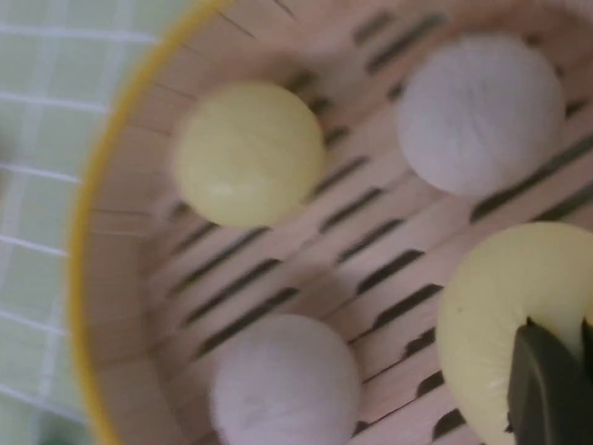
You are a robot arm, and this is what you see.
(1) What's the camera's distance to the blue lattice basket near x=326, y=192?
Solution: blue lattice basket not visible
